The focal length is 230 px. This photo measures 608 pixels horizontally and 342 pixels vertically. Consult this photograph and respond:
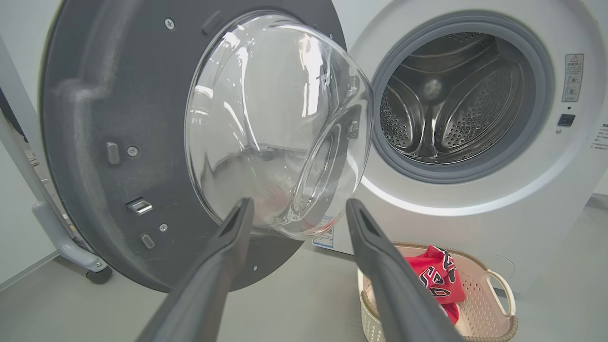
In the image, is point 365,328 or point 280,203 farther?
point 365,328

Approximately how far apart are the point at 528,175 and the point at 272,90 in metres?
0.52

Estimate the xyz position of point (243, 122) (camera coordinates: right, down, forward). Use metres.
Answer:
(-0.058, -0.041, 0.226)

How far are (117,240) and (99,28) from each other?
0.482 ft

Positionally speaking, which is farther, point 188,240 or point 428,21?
point 428,21

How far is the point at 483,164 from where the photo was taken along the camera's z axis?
465 millimetres

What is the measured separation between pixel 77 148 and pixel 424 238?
0.64 m

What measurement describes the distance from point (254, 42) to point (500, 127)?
19.23 inches

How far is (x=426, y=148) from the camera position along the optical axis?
20.67 inches

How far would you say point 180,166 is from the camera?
0.20 metres

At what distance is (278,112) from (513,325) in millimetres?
511

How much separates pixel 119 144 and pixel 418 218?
0.57m

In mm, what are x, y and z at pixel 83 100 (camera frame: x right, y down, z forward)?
(-135, -40, 138)

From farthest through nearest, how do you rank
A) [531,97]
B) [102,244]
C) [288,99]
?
[531,97] → [288,99] → [102,244]

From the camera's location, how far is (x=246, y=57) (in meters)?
0.22

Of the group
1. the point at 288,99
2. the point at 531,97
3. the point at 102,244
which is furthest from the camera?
the point at 531,97

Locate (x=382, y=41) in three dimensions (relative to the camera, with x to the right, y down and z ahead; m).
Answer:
(0.146, -0.234, 0.437)

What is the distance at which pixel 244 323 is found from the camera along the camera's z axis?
20.62 inches

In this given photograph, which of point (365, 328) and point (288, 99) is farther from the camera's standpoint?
point (365, 328)

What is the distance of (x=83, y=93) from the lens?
0.451 feet

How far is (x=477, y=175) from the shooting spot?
0.48 meters

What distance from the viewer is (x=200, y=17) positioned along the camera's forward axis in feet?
0.61

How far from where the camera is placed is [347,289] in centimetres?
59.9
